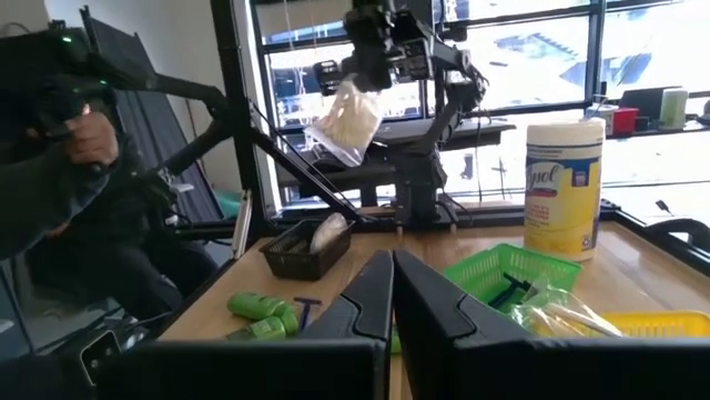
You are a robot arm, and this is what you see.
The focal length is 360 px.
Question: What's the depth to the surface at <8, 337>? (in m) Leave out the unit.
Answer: 1.613

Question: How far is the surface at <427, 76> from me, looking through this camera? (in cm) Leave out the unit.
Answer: 53.3

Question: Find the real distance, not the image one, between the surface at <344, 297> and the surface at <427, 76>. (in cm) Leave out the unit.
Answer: 51.2

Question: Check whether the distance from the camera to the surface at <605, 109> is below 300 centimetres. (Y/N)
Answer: Y.

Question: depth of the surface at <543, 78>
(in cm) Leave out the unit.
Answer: 331.7

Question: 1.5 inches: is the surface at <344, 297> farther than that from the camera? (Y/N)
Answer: Y.

